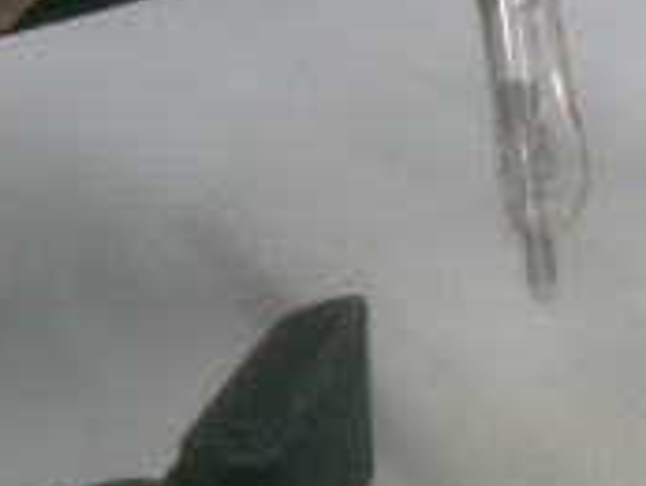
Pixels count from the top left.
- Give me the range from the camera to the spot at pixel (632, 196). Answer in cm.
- ~27.8cm
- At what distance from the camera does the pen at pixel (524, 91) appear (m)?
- ~0.142m
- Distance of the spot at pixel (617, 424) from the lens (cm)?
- ~20.3cm
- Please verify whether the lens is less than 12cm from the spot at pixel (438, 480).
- nope
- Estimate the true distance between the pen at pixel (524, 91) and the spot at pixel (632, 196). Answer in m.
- ~0.156m
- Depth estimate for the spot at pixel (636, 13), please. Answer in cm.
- ~39.3cm
